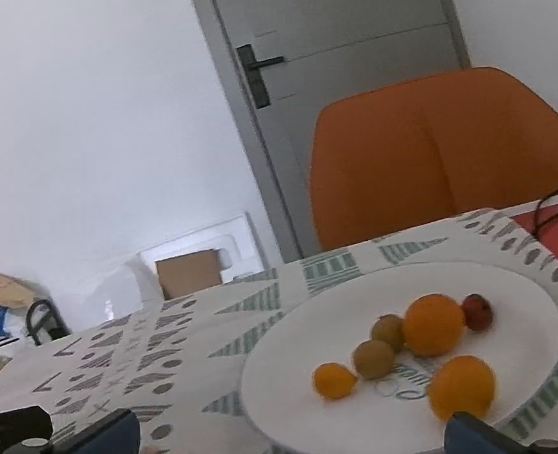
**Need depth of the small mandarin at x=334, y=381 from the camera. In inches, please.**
It's 11.7 inches away.

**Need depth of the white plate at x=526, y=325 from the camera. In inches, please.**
It's 10.7 inches away.

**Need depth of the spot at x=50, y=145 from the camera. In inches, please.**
It's 69.2 inches away.

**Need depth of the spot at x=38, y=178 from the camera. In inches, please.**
It's 70.6 inches away.

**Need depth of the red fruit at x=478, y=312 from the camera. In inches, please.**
It's 12.0 inches away.

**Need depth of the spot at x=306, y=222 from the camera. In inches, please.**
It's 71.4 inches away.

